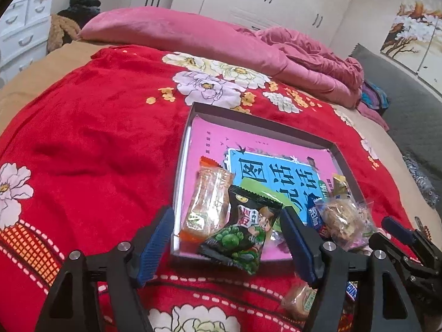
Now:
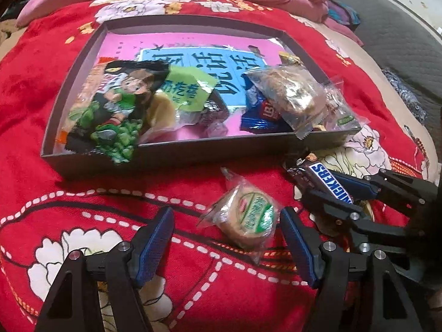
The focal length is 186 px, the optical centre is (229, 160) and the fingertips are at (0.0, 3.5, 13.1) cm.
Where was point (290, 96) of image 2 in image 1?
[341, 228]
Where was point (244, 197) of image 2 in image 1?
[306, 292]
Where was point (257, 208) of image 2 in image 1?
[312, 298]
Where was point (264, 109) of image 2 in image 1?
[321, 230]
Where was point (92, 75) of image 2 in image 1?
[203, 180]
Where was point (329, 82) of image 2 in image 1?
[363, 201]
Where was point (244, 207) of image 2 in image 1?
[306, 298]
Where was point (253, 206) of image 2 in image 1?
[310, 297]
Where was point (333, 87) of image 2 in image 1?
[365, 208]
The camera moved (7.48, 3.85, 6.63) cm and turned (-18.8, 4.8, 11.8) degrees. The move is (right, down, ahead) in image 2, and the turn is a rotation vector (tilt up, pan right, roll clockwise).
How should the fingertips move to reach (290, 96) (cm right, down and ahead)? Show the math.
Same point in image 1: (341, 228)
Lens distortion: too large to triangulate
Depth ≈ 13.2 cm
Right of the camera ≈ 4.7 cm
Down from the camera ≈ -4.9 cm
From the fingertips = (right, down, depth) − fingertips = (4.7, -4.9, 13.2) − (0.0, 3.5, 13.1) = (4.7, -8.4, 0.1) cm
Would the fingertips close on that exact spot? no
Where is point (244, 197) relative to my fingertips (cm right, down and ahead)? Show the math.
Same point in image 1: (306, 292)
Lens distortion: too large to triangulate
Depth ≈ 11.2 cm
Right of the camera = (x − centre x) × depth ÷ focal length = (244 − 229) × 11.2 ÷ 186 = 0.9 cm
Down from the camera = (y − centre y) × depth ÷ focal length = (197 − 160) × 11.2 ÷ 186 = 2.2 cm
From the fingertips = (right, down, depth) − fingertips = (0.9, 2.2, 11.2) − (0.0, 3.5, 13.1) = (0.9, -1.3, -1.9) cm
Would the fingertips close on that exact spot? maybe
